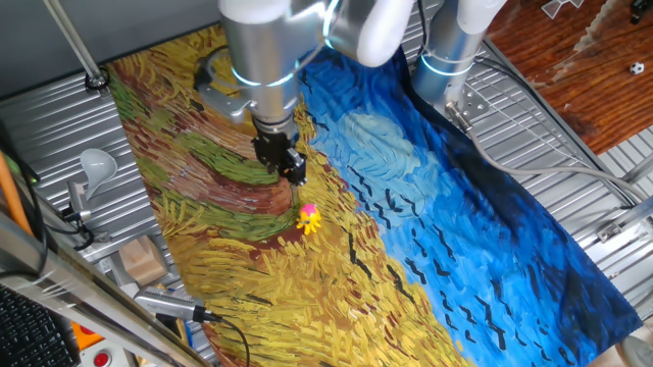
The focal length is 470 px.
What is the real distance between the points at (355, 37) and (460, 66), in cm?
49.3
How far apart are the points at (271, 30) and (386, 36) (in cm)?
15.6
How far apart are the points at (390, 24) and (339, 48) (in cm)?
8.4
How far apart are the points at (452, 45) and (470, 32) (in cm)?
4.9
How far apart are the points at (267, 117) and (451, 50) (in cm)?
48.3
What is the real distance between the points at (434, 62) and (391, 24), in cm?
45.8
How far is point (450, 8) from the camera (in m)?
0.937
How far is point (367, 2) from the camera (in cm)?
63.4
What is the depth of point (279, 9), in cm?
60.3
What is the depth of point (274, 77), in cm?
68.8
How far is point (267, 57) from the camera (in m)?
0.653
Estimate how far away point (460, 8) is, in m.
0.905
